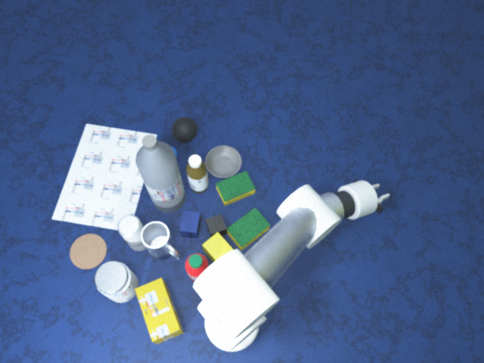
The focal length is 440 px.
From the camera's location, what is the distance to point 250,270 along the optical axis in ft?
2.293

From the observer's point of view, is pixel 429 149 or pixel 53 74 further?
pixel 53 74

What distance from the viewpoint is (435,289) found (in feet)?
3.589

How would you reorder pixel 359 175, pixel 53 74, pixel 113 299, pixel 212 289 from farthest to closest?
pixel 53 74 → pixel 359 175 → pixel 113 299 → pixel 212 289

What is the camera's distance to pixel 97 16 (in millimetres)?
1442

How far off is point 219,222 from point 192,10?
0.767 m

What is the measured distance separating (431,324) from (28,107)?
1.249 m

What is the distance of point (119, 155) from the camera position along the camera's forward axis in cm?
123.2

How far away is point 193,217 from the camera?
3.637 feet

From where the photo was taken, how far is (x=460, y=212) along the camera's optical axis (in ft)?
3.870

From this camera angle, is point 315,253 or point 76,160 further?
point 76,160

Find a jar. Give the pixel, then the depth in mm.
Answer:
(116, 281), 971 mm

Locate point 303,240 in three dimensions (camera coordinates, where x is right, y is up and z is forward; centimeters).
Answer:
(12.1, -11.5, 85.7)

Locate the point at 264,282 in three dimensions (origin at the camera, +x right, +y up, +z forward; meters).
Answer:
(0.036, -0.161, 0.698)

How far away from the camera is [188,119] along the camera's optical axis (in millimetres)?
1208

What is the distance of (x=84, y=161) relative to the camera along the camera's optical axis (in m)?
1.222

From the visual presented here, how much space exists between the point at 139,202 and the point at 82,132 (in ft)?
0.930

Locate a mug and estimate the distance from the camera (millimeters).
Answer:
(156,238), 1130 millimeters

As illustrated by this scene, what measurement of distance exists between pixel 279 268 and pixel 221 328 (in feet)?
0.632
